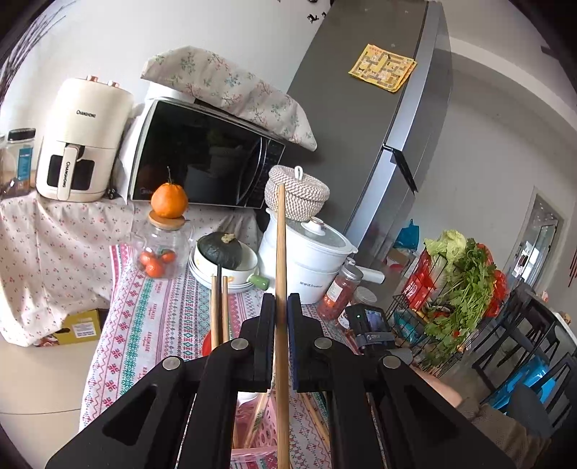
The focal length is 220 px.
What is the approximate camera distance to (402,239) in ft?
8.523

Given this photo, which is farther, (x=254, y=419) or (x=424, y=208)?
(x=424, y=208)

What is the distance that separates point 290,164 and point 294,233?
538 millimetres

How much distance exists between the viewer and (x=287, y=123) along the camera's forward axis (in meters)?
0.623

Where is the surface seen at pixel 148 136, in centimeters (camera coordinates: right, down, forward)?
(-29.9, -23.9, 38.7)

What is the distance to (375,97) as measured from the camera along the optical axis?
0.659m

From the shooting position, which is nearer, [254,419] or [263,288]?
[254,419]

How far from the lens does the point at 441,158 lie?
2422mm

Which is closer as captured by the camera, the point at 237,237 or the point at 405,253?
the point at 237,237

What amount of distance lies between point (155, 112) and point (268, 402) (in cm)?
56.0

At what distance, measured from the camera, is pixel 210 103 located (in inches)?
16.88

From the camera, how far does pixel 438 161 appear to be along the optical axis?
96.80 inches

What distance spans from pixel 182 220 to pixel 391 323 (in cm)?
71.4

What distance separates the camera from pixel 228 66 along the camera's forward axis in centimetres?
40.2

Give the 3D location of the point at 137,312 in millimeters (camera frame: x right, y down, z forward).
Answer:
(-264, 125, 328)

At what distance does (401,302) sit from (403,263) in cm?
230.0

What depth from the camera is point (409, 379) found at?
56 millimetres
